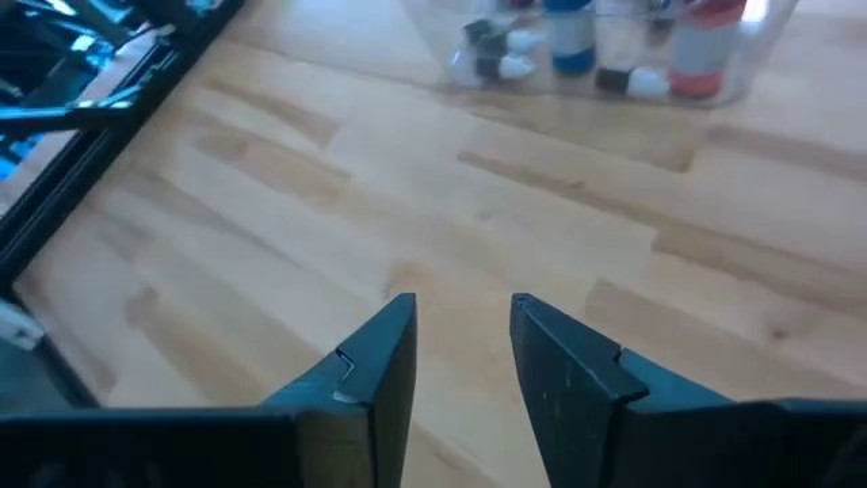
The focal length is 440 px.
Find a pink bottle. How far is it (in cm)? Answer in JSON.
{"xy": [706, 27], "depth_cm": 25.0}
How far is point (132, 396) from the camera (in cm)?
36.6
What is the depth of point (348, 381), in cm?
6.4
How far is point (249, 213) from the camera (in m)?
0.406
